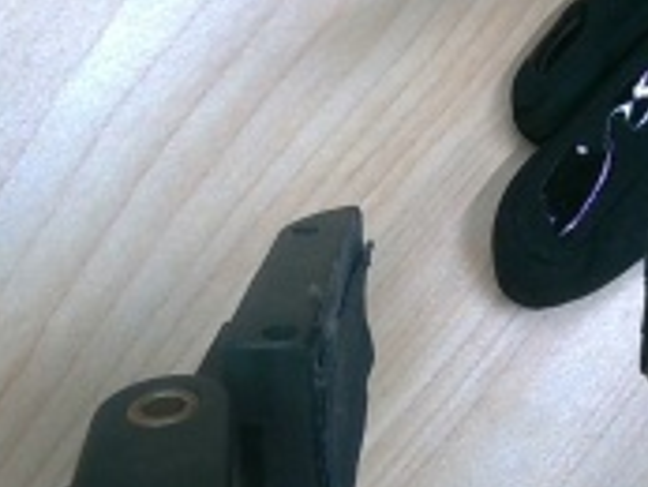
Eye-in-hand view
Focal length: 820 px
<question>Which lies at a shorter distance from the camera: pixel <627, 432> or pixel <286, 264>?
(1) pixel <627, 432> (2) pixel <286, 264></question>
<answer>2</answer>
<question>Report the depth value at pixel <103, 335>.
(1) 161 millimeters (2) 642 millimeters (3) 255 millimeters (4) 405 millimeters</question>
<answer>1</answer>
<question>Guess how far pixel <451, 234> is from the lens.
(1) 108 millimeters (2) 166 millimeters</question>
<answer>2</answer>
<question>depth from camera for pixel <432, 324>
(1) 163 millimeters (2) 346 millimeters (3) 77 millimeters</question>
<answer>1</answer>
